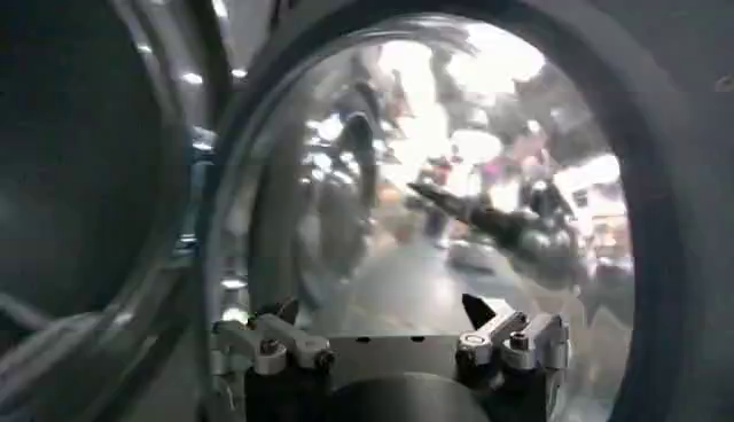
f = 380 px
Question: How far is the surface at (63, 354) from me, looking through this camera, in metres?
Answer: Approx. 0.401 m

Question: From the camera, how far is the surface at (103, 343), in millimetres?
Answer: Approx. 426 mm

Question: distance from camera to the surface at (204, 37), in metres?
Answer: Approx. 0.447 m

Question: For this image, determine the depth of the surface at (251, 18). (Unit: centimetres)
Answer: Approx. 50.7 cm

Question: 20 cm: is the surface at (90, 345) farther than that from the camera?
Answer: Yes

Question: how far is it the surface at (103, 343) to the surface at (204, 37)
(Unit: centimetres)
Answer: Approx. 37.3 cm

